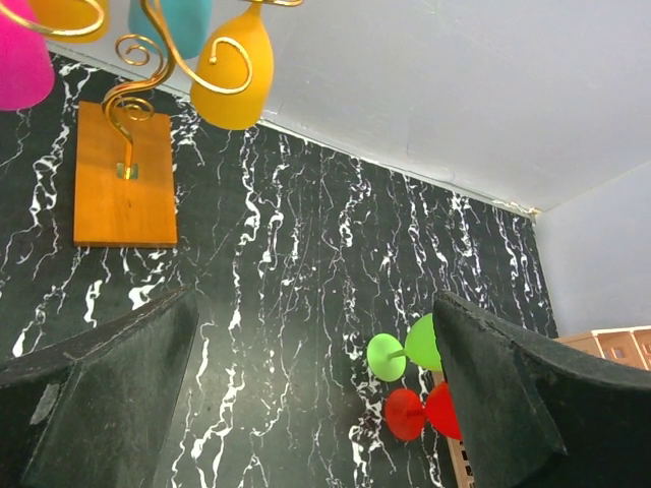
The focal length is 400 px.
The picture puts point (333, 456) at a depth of 53.1 centimetres.
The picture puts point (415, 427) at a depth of 59.1 centimetres.
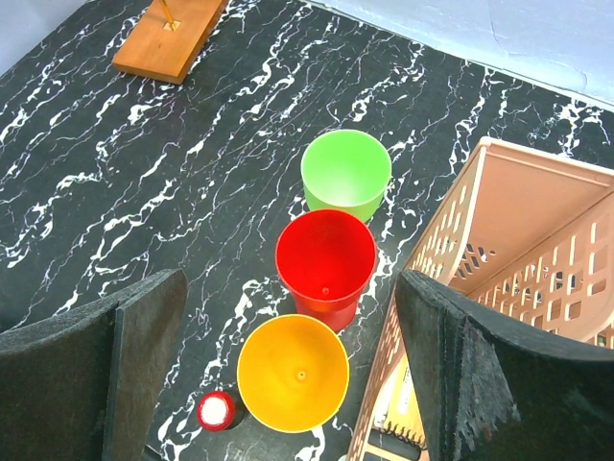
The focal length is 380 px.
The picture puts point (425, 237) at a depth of 33.7 centimetres.
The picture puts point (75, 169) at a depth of 54.9 centimetres.
